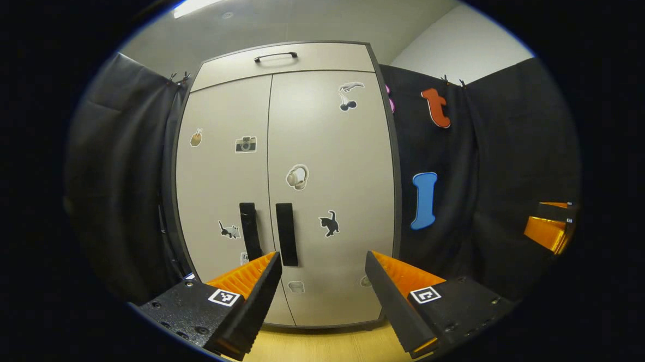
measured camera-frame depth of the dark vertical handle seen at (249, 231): 0.331 metres
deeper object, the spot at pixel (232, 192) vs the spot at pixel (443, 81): the spot at pixel (443, 81)
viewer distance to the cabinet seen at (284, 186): 0.345 metres
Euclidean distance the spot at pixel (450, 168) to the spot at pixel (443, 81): 0.653 metres
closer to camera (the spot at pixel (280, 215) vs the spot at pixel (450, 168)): the spot at pixel (280, 215)
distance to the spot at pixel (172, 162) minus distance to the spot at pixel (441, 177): -0.396 metres
